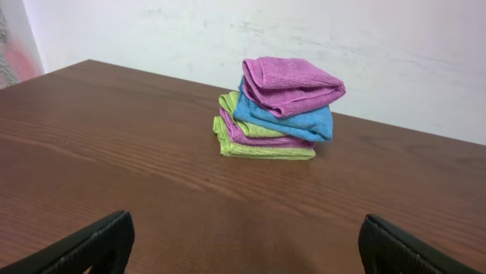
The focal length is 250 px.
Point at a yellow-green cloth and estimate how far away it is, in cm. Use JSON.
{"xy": [233, 149], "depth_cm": 38.9}
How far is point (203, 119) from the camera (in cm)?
49.0
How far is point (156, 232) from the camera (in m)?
0.271
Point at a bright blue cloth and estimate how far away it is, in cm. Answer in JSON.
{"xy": [307, 125], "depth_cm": 36.8}
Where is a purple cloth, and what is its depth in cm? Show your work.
Location: (291, 87)
Edge pixels: (245, 87), (344, 87)
Size in pixels = 344 - 245 = 99 px
Real size ≈ 15.8 cm
Distance from the camera = focal length · real size / size in pixels = 250 · 15.8 / 99 = 39.9 cm
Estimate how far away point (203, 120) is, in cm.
48.7
